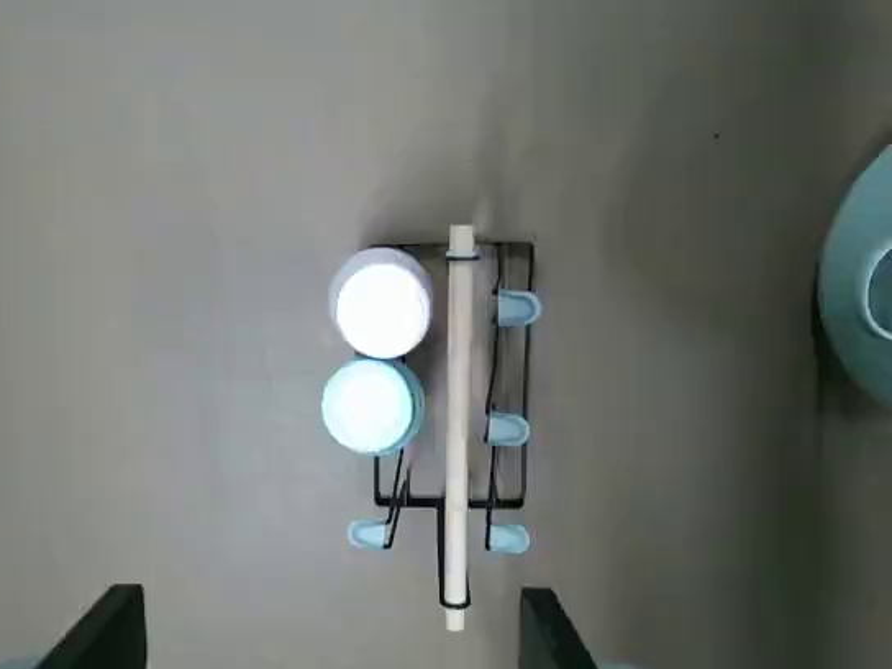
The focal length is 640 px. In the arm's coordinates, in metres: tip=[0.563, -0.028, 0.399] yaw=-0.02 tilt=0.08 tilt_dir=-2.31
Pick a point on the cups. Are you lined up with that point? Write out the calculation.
Cups: at (371, 409)
Going straight down, the gripper lands at: (385, 398)
Error right in the picture ~ -0.009 m
Error up in the picture ~ -0.006 m
Picture right, in the arm's axes = (cos(yaw), sin(yaw)) = (cos(-0.02), sin(-0.02)) = (1.000, -0.020)
Picture up, in the arm's axes = (-sin(yaw), cos(yaw)) = (0.020, 1.000)
Move = error right * picture right + error up * picture up = -0.009 * (1.000, -0.020) + (-0.006) * (0.020, 1.000) = (-0.009, -0.006) m
Target = tip + move = (0.563, -0.028) + (-0.009, -0.006) = (0.554, -0.034) m
Distance to move = sqrt((-0.009)**2 + (-0.006)**2) = 0.011 m
Lined up (within 0.02 m)? 0.011 < 0.02, so yes
